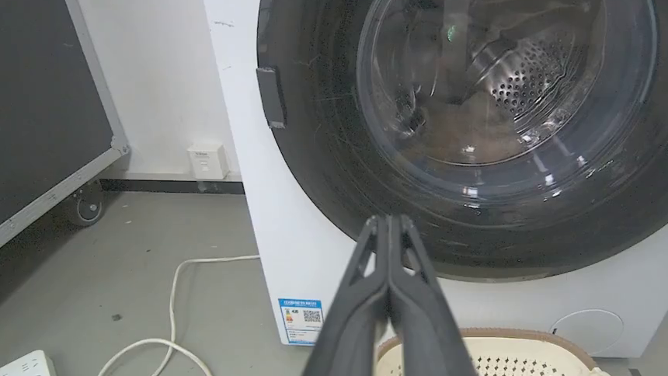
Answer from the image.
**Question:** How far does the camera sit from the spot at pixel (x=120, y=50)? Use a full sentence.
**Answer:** The spot at pixel (x=120, y=50) appears at a camera distance of 1.069 m.

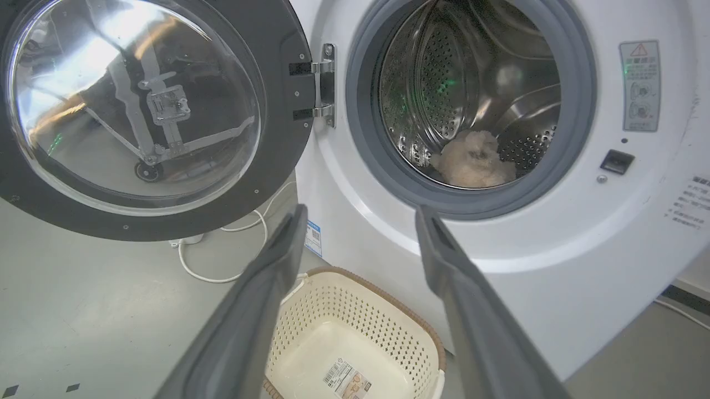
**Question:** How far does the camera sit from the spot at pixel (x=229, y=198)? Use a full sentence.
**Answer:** The spot at pixel (x=229, y=198) appears at a camera distance of 0.475 m.

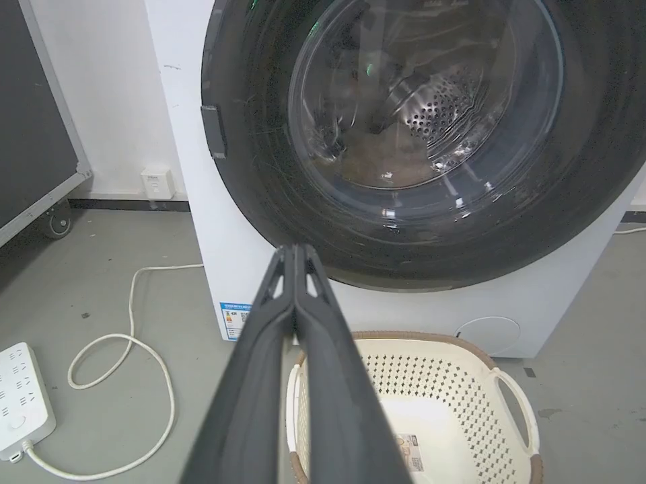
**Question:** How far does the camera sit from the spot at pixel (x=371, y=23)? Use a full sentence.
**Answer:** The spot at pixel (x=371, y=23) appears at a camera distance of 0.357 m.

